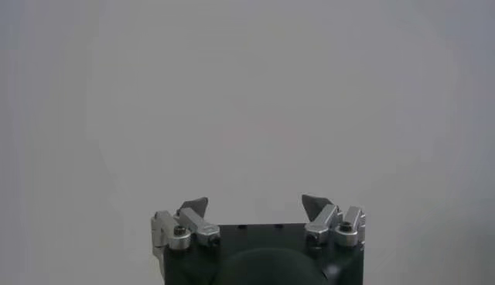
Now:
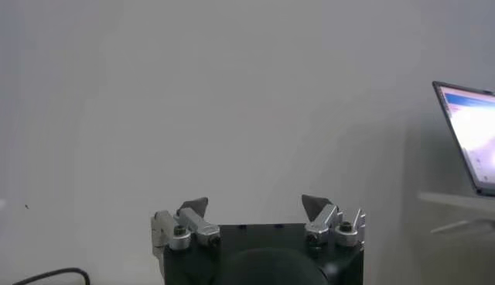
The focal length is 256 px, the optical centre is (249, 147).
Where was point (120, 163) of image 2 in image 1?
[132, 273]
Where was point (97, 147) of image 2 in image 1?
[109, 252]
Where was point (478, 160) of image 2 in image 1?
out of view
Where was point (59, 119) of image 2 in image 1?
[72, 217]
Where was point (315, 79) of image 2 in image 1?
[374, 163]
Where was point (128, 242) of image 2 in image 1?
out of view
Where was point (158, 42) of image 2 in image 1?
[187, 127]
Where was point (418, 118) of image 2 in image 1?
out of view
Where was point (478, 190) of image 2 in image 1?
out of view
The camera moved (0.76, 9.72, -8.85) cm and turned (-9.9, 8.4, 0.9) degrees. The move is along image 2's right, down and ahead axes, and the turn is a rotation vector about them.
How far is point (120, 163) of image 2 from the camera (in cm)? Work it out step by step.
In image 1: (132, 273)
Lens distortion: small
With the camera's turn undone = (132, 273) rotated by (9.9, -8.4, -0.9) degrees = (95, 231)
Shift in y = 231 - 163 = 68 px
Pixels from centre = 231 - 147 = 84 px
Depth = (focal length * move down - pixels from centre * move ahead) / shift = (256 * 9.72 - 84 * (-8.85)) / 68 = (2488.32 - (-743.4)) / 68 = 3231.72 / 68 = 47.5 cm
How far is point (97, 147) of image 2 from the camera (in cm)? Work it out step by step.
In image 1: (109, 252)
Lens distortion: small
With the camera's turn undone = (109, 252) rotated by (9.9, -8.4, -0.9) degrees = (67, 213)
Shift in y = 213 - 147 = 66 px
Pixels from centre = 213 - 147 = 66 px
Depth = (focal length * move down - pixels from centre * move ahead) / shift = (256 * 9.72 - 66 * (-8.85)) / 66 = (2488.32 - (-584.1)) / 66 = 3072.42 / 66 = 46.6 cm
